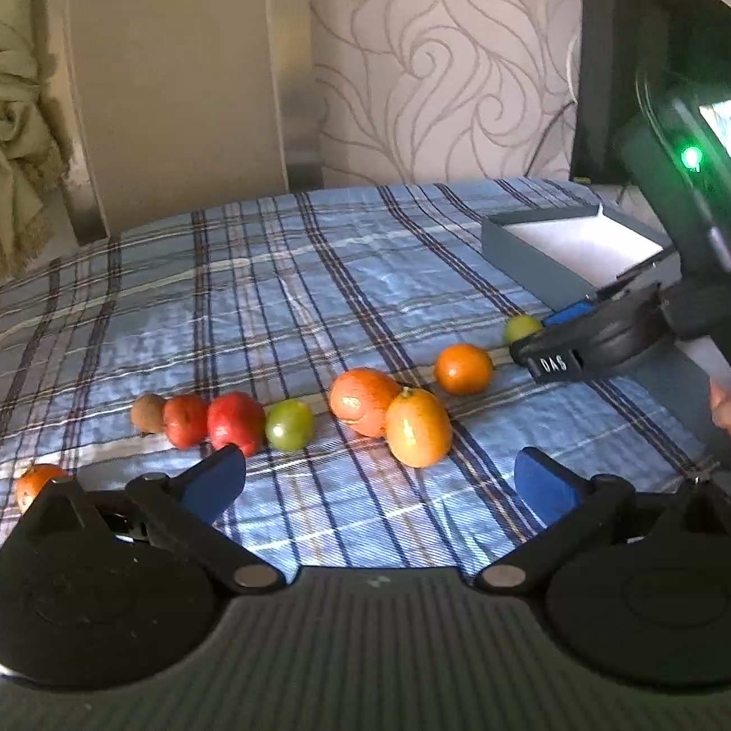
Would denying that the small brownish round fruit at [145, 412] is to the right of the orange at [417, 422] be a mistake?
No
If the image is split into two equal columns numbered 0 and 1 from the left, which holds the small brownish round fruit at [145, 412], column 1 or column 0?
Column 0
